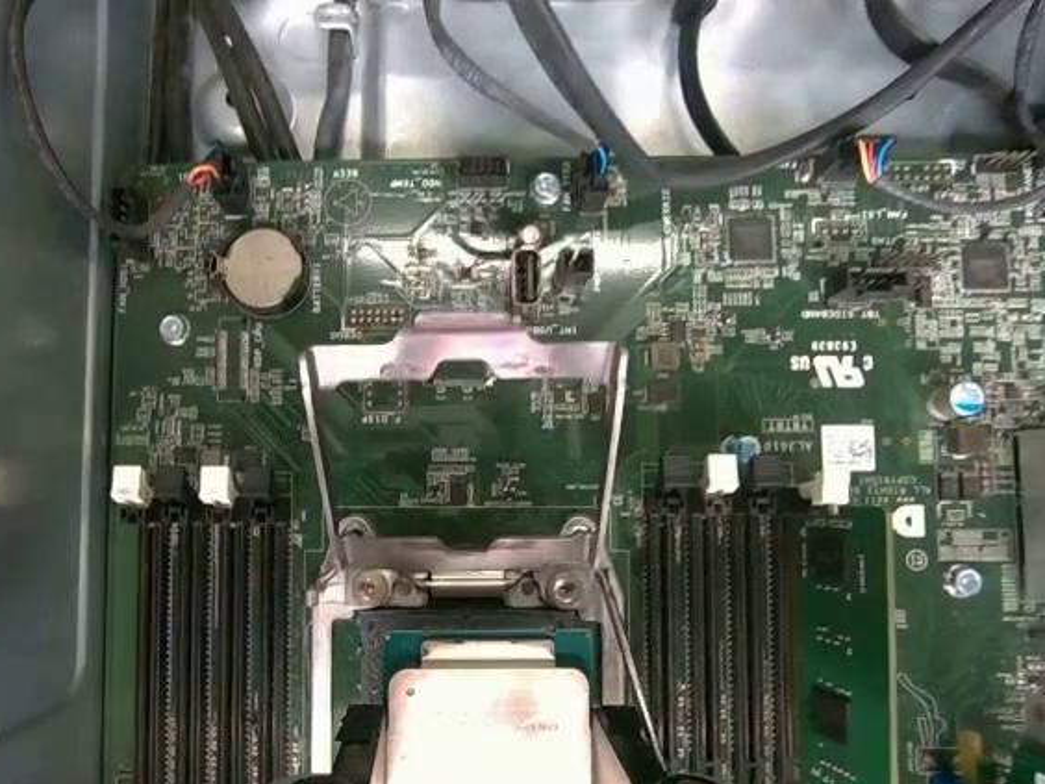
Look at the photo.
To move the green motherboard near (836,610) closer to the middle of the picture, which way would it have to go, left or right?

left

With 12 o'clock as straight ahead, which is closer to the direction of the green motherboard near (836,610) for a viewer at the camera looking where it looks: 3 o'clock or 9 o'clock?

3 o'clock

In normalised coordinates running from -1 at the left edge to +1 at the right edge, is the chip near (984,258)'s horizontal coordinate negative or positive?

positive

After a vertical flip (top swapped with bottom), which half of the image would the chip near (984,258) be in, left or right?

right

